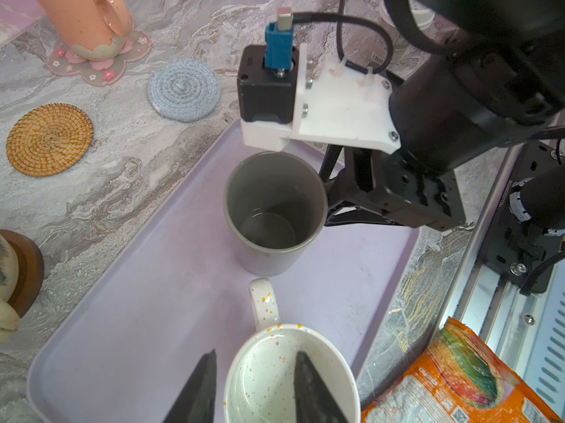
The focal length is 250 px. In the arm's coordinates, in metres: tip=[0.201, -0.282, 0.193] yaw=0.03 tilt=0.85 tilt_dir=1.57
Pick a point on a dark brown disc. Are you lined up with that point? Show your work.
Dark brown disc: pixel (28, 257)
Where the gripper would land if lowered straight down: (251, 348)
Gap right in the image ≈ -0.244 m
Gap up in the image ≈ 0.081 m
Image right, in the arm's axes = (cos(yaw), sin(yaw)) = (cos(0.03), sin(0.03)) = (1.000, 0.030)
Image up, in the arm's axes = (-sin(yaw), cos(yaw)) = (-0.030, 1.000)
Move = gap right · image right + gap up · image up = -0.244 · (1.000, 0.030) + 0.081 · (-0.030, 1.000) = (-0.246, 0.074) m
New position = tip + move = (0.201, -0.282) + (-0.246, 0.074) = (-0.045, -0.208) m
Distance to move = √((-0.246)² + 0.074²) = 0.257 m
Lined up (within 0.02 m)? 0.257 ≥ 0.02, so no
